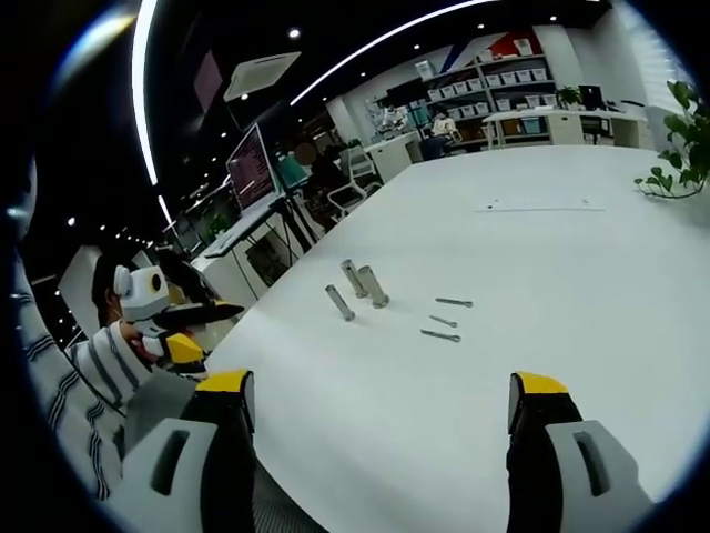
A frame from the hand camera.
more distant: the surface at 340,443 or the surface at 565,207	the surface at 565,207
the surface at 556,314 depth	20.0 centimeters
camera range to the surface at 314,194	217.8 centimeters
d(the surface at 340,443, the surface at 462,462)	12.4 centimeters
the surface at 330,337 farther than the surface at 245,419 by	27.4 centimeters
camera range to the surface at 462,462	13.7 centimeters
